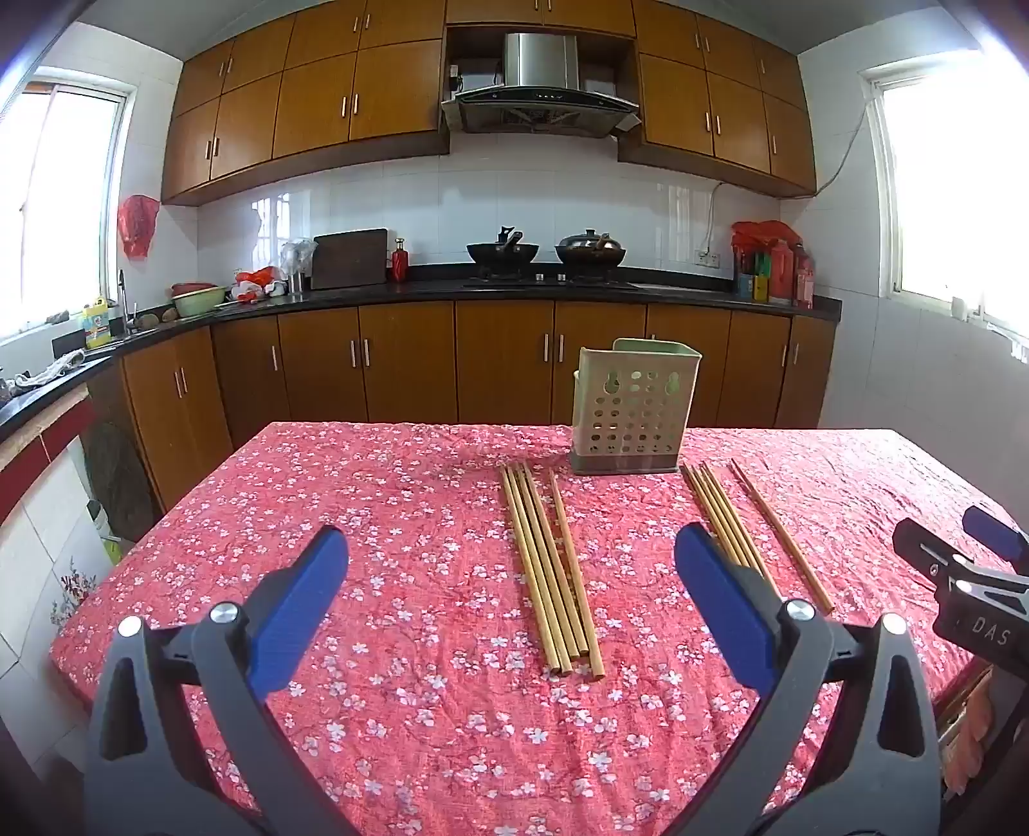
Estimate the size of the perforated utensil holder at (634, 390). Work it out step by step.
True size ≈ 15.7 cm
Edge pixels: (631, 473), (639, 339)
Size in the image = sqrt((639 - 631)^2 + (473 - 339)^2) = 134 px
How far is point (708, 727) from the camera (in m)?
0.157
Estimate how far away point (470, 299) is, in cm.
144.5
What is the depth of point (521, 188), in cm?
179.3
